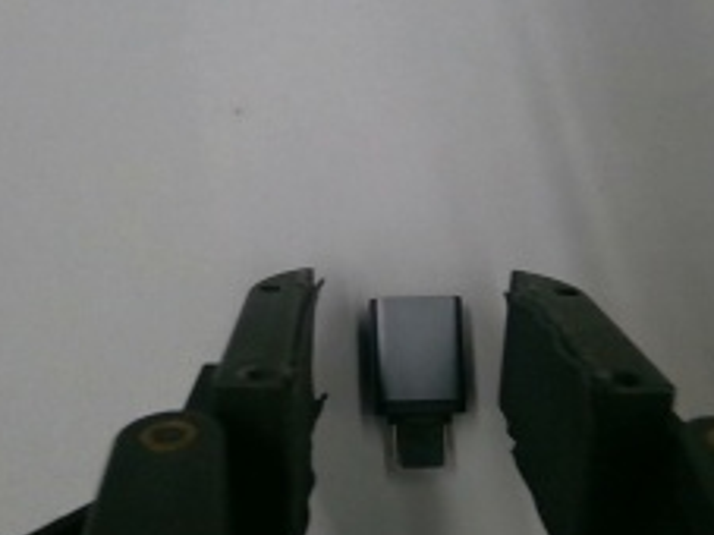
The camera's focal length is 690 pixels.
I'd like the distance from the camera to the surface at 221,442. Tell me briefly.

The estimated depth of the surface at 221,442 from the camera is 6.6cm.

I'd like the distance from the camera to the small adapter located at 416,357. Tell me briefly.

The estimated depth of the small adapter located at 416,357 from the camera is 11.0cm.

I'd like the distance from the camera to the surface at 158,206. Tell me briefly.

The estimated depth of the surface at 158,206 from the camera is 11.9cm.

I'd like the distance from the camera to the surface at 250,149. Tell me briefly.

The estimated depth of the surface at 250,149 from the camera is 12.1cm.

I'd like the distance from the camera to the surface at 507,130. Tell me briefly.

The estimated depth of the surface at 507,130 from the camera is 12.3cm.

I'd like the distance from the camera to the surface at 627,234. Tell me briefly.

The estimated depth of the surface at 627,234 from the camera is 12.0cm.

